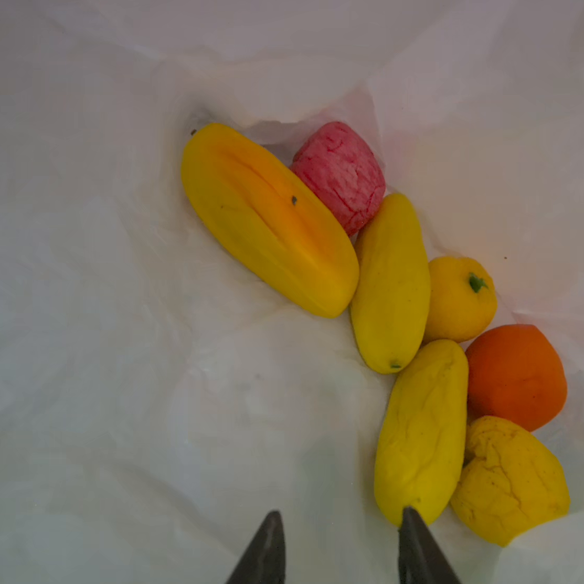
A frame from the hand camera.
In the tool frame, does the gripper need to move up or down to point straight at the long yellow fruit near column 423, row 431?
down
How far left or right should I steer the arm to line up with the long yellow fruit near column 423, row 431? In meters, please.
0.04 meters to the right
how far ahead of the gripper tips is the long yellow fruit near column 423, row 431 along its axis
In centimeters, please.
approximately 9 centimeters
